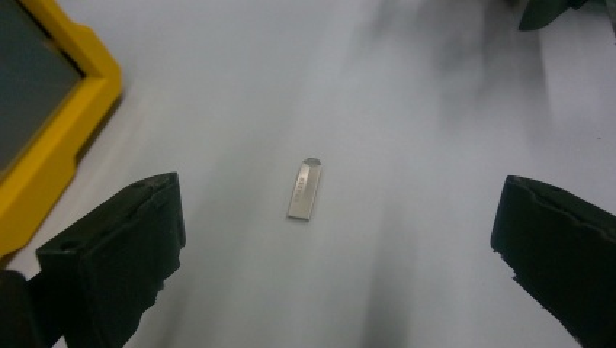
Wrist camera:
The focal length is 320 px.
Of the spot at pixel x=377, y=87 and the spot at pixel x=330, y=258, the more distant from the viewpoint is the spot at pixel x=377, y=87.
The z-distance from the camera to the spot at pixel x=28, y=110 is 0.178 metres.
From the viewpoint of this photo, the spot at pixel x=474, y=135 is 0.192 metres away.
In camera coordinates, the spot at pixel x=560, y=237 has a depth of 0.069 metres.
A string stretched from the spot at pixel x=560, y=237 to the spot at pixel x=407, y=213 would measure 0.102 metres.
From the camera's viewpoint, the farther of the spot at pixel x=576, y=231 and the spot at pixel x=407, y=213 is the spot at pixel x=407, y=213.
